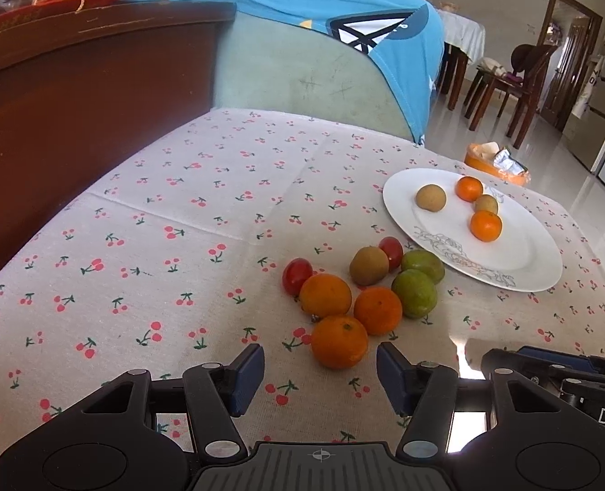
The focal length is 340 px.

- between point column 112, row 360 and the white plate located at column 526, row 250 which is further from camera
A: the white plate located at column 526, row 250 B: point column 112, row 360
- A
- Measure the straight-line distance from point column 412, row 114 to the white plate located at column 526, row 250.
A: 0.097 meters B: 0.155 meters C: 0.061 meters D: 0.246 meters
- D
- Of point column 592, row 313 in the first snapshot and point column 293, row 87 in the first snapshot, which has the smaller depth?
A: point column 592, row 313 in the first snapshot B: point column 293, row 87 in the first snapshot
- A
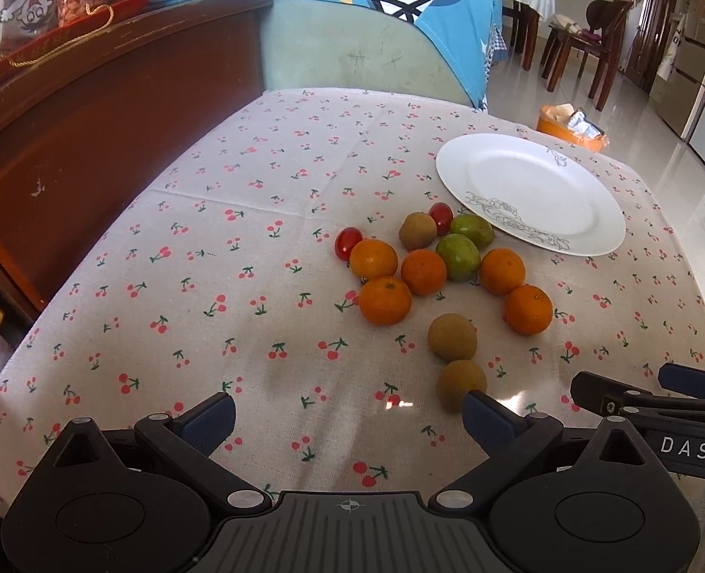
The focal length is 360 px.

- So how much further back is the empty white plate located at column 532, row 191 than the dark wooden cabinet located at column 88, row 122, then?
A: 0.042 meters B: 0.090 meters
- B
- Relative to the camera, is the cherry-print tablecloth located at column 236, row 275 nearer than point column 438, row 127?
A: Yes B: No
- A
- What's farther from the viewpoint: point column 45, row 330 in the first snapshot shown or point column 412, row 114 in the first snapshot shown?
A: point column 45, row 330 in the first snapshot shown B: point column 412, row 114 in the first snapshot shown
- B
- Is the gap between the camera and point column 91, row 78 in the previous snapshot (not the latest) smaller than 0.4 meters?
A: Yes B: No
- A
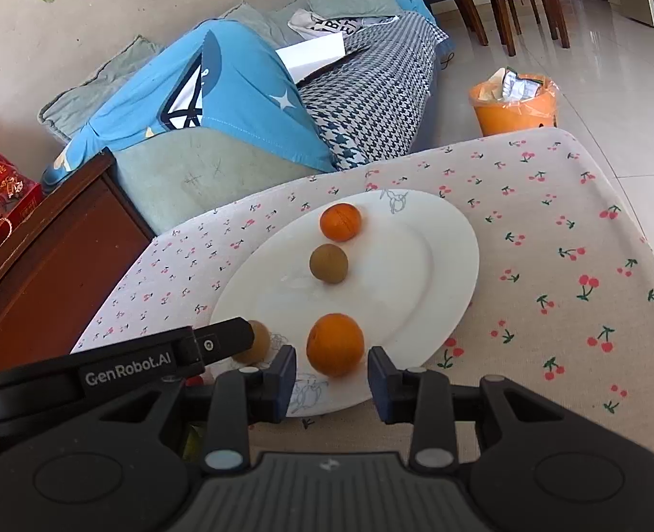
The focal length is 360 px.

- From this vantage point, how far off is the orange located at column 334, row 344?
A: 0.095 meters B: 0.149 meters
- B
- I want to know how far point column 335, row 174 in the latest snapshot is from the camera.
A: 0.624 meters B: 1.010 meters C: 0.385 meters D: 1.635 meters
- C
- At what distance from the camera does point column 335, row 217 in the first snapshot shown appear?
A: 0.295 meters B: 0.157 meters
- A
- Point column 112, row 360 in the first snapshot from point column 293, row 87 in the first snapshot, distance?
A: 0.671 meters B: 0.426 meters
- B
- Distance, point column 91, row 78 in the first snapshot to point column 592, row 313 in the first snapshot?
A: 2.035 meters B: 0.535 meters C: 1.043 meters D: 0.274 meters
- B
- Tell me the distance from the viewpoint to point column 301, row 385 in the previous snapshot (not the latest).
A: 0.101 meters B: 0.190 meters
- B
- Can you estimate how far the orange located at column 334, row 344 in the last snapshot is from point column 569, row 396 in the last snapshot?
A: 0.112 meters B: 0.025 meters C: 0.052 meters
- A
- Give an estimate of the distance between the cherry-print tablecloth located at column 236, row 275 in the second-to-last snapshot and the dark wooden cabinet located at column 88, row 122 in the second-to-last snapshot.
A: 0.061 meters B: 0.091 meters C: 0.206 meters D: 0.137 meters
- C
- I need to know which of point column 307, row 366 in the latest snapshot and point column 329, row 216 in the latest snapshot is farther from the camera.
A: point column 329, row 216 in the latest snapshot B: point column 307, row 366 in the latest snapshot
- A
